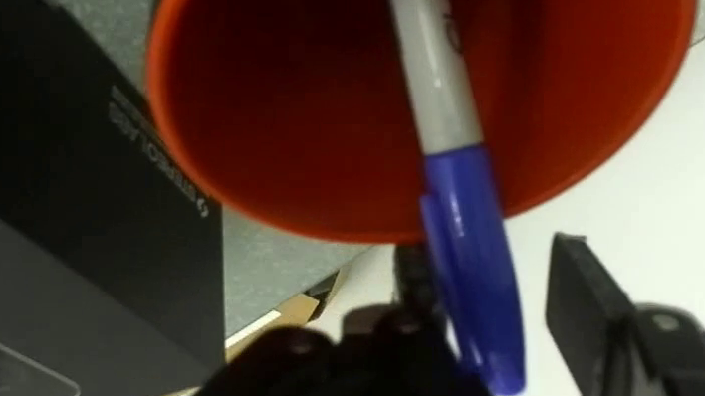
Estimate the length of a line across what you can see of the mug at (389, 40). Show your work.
Physical span: about 8.6 cm
Opposite edges: (150, 40), (690, 40)
Span in pixels = 690 - 150 = 540 px
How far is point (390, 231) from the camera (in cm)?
15.1
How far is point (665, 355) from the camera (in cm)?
11.4
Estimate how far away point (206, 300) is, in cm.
22.4
